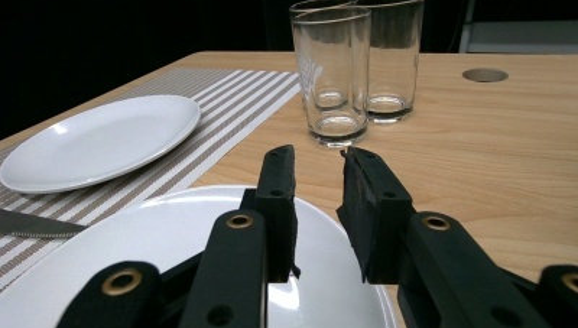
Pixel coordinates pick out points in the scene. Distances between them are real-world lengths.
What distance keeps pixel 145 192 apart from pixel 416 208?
0.718 feet

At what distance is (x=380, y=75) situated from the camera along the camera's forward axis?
0.946 feet

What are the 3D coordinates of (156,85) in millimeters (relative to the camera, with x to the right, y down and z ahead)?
(-219, -130, 524)

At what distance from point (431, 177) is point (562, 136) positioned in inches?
4.86

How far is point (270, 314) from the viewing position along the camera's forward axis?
0.16m

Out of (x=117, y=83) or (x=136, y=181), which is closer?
(x=136, y=181)

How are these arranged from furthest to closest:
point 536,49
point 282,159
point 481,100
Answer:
point 536,49, point 481,100, point 282,159

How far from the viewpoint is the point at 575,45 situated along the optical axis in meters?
1.37

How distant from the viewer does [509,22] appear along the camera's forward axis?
4.770 ft

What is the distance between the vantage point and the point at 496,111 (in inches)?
11.88

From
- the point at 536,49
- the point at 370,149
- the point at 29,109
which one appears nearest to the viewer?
the point at 370,149

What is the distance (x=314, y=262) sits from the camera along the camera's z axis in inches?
6.80

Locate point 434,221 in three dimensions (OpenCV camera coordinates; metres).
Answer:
(0.033, 0.013, 0.071)

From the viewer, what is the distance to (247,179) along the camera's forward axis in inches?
10.47

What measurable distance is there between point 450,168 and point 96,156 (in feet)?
1.11

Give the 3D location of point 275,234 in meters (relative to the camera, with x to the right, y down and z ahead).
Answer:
(-0.003, 0.018, 0.078)

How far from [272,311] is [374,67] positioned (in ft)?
0.73

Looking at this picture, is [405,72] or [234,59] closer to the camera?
[405,72]

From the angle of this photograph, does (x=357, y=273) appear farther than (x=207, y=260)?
Yes

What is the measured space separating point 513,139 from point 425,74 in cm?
17.5

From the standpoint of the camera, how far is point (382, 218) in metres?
0.08

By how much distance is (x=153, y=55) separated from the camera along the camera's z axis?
1.42m
